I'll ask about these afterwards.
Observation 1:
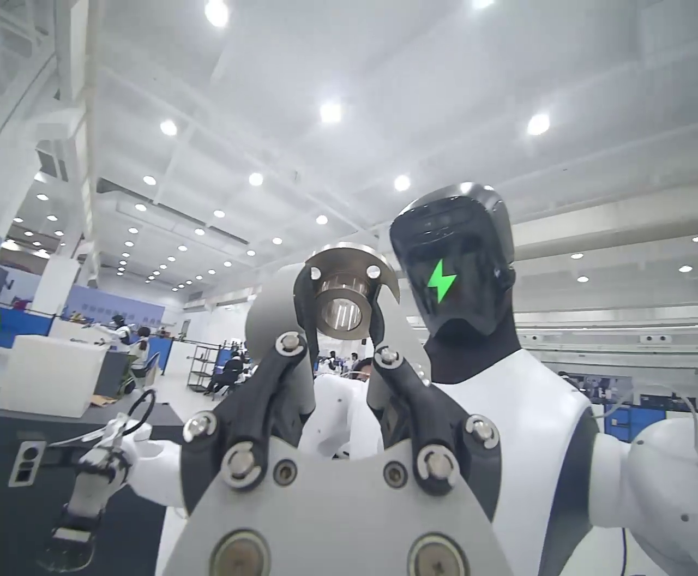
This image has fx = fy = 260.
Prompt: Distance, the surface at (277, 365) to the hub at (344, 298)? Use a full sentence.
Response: Taking depth into account, the surface at (277, 365) and the hub at (344, 298) are 0.06 m apart.

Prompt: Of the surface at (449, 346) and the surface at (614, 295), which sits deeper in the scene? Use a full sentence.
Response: In this photo, of the surface at (449, 346) and the surface at (614, 295), the more distant one is the surface at (614, 295).

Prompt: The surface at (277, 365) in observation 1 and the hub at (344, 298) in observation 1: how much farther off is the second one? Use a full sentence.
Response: The difference in camera distance, the hub at (344, 298) in observation 1 minus the surface at (277, 365) in observation 1, is 0.05 m.

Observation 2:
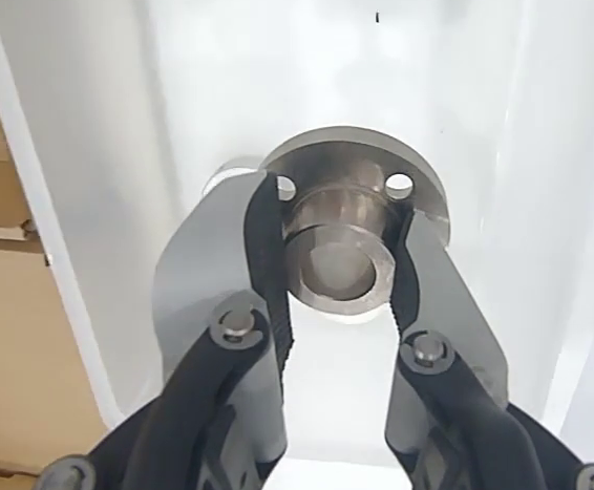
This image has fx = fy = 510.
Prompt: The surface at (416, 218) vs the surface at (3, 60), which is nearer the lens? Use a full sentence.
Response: Between the surface at (416, 218) and the surface at (3, 60), the lens is nearest to the surface at (416, 218).

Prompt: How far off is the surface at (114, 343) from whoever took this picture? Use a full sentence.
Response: From the viewpoint of this photo, the surface at (114, 343) is 0.25 m away.

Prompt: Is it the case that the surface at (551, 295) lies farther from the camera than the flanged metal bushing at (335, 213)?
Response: yes

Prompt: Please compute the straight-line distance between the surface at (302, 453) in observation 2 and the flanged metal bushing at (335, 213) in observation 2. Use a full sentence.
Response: The surface at (302, 453) in observation 2 and the flanged metal bushing at (335, 213) in observation 2 sit about 0.32 m from each other.

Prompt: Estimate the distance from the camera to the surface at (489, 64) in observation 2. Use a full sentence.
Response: Relative to the camera, the surface at (489, 64) in observation 2 sits at a depth of 0.22 m.

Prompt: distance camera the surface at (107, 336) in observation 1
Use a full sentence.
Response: From where the picture was taken, the surface at (107, 336) in observation 1 is about 3.64 m away.

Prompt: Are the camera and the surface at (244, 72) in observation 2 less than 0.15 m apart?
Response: no

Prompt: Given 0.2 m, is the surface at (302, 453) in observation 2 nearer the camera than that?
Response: no

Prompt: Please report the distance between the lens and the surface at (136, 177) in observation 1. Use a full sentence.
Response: The camera sees the surface at (136, 177) in observation 1 at a depth of 4.79 m.

